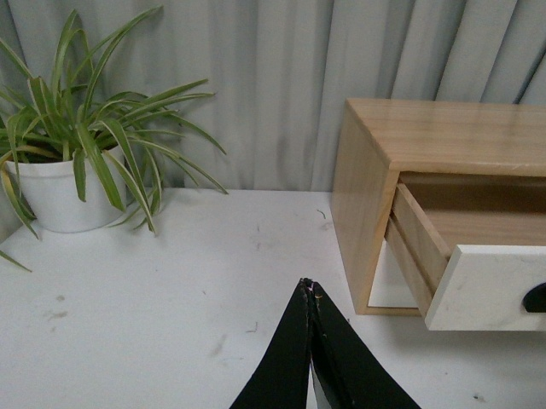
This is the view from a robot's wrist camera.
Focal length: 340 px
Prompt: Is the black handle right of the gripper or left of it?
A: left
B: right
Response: B

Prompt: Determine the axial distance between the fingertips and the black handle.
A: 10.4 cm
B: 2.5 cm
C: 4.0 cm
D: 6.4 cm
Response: A

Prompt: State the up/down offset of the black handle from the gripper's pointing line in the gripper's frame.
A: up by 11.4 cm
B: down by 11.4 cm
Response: B

